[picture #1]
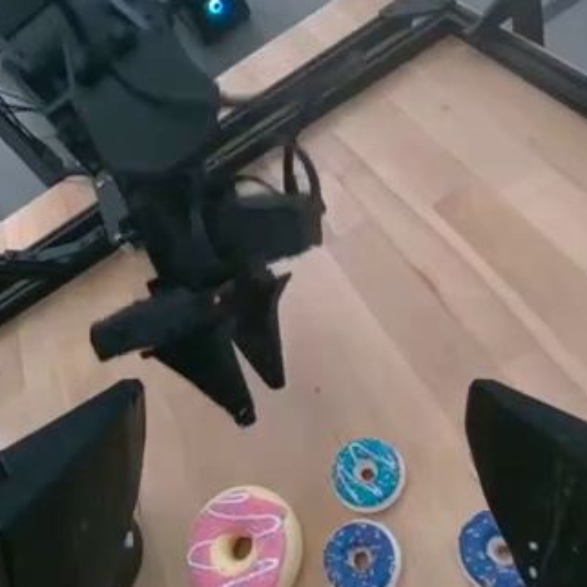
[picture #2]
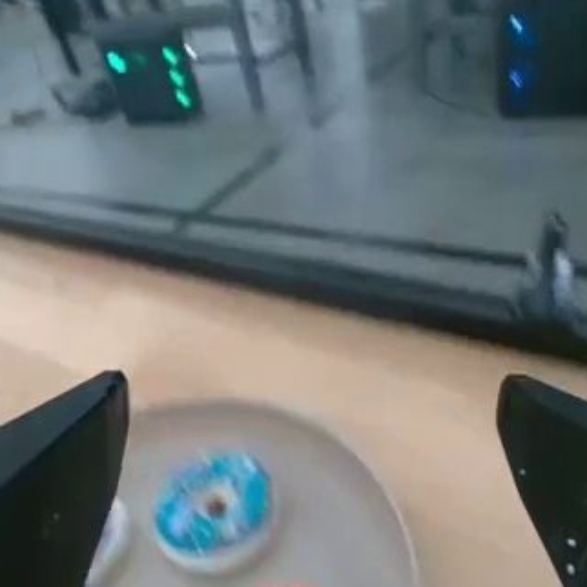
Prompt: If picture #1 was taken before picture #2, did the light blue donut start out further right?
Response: Yes.

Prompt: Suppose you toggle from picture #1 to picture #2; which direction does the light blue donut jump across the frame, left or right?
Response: Left.

